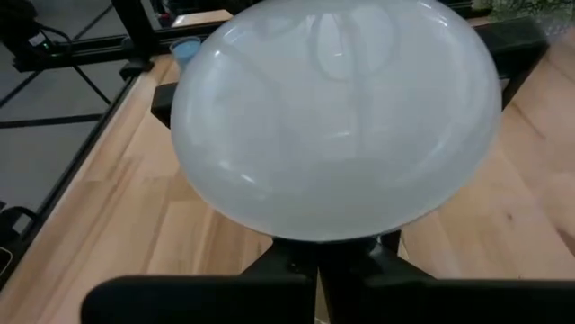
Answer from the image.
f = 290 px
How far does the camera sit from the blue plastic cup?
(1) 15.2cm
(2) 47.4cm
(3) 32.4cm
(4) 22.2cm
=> (2) 47.4cm
